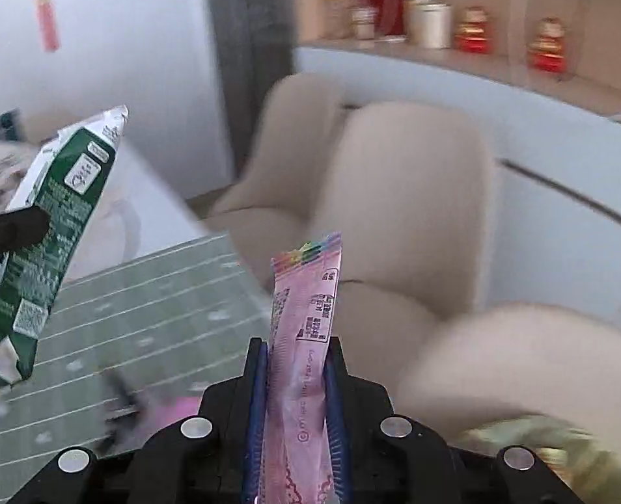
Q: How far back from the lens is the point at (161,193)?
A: approximately 79.2 cm
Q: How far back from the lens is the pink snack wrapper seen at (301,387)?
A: approximately 10.8 cm
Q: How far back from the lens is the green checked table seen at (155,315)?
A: approximately 49.6 cm
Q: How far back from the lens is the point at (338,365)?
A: approximately 10.4 cm
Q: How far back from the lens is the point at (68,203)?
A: approximately 18.0 cm
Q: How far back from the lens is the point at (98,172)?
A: approximately 19.2 cm
